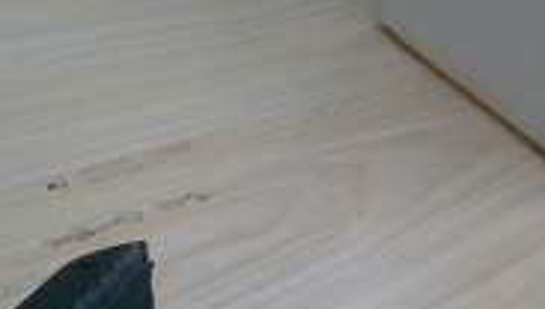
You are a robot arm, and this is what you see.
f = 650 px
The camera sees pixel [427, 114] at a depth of 28 cm.
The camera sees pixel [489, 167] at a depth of 25 cm.
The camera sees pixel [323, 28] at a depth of 32 cm.
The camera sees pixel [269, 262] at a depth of 20 cm.
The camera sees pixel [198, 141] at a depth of 25 cm.
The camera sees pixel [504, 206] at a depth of 23 cm.
